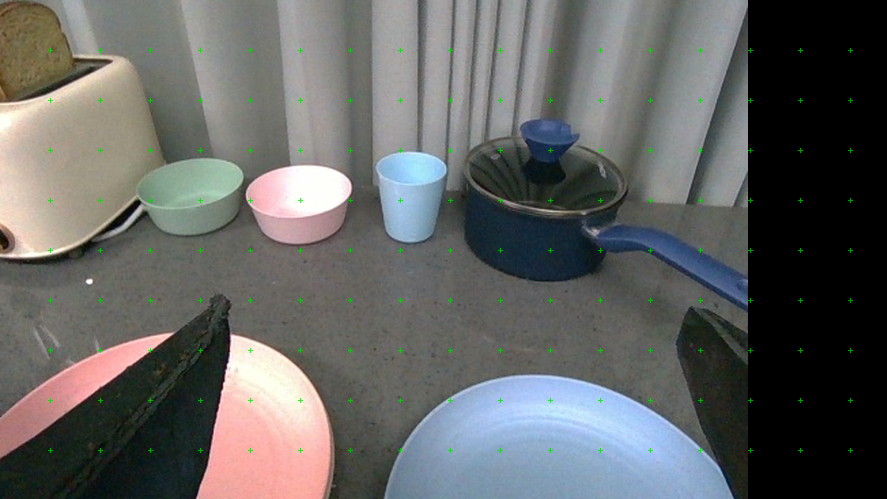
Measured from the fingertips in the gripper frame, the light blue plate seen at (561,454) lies 100 mm to the right, 270 mm down and 160 mm forward.
